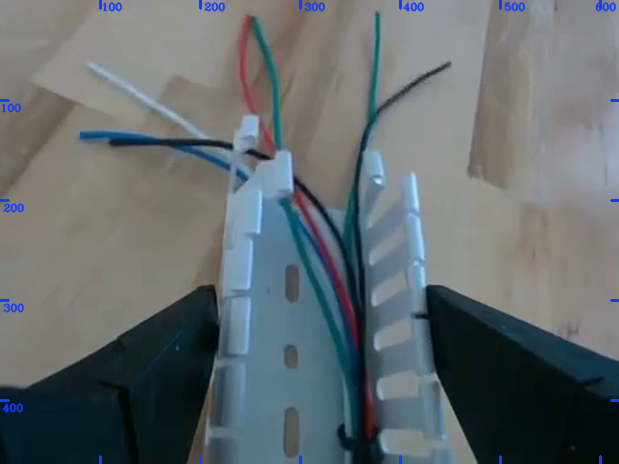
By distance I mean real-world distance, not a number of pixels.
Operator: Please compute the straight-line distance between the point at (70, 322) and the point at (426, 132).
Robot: about 176 mm
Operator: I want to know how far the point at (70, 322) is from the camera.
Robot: about 127 mm
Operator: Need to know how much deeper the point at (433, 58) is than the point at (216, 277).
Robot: about 90 mm
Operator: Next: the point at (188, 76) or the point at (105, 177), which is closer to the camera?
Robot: the point at (105, 177)
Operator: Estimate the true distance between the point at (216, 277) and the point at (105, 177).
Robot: about 56 mm
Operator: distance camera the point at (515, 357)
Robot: about 73 mm
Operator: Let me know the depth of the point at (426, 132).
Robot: about 211 mm
